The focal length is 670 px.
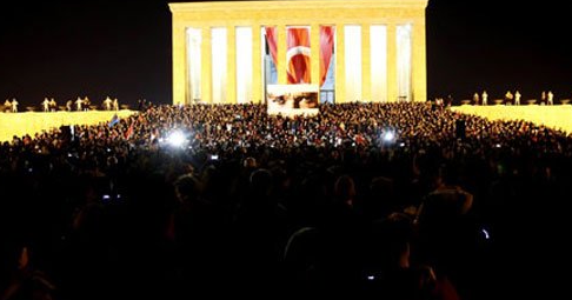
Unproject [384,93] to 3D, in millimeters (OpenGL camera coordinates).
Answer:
(9255, 5322, -62580)

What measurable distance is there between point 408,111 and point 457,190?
3497cm

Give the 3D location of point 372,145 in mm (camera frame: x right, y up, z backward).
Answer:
(2532, 138, -19464)

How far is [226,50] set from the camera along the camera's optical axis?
6214 centimetres

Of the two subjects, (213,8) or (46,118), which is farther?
(213,8)

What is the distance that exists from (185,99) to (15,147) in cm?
4122

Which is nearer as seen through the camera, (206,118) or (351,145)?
(351,145)

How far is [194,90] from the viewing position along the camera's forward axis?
64151 mm

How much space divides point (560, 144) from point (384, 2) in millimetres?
42142

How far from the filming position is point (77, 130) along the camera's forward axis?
31098mm

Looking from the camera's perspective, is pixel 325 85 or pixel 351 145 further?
pixel 325 85

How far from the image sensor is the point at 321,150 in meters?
16.2

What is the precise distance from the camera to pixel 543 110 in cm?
4391

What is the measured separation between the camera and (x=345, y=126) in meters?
33.4

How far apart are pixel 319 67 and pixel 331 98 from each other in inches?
208

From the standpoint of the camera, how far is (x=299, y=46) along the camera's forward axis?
56.5 m

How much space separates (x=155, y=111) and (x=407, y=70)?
27.7 metres

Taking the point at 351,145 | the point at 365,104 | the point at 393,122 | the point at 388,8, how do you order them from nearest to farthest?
the point at 351,145 → the point at 393,122 → the point at 365,104 → the point at 388,8

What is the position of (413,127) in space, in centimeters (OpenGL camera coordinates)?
(608, 106, -3158)

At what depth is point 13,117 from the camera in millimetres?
46041

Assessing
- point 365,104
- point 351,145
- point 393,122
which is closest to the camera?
point 351,145

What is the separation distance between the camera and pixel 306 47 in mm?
56669

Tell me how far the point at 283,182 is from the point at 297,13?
52.4 metres
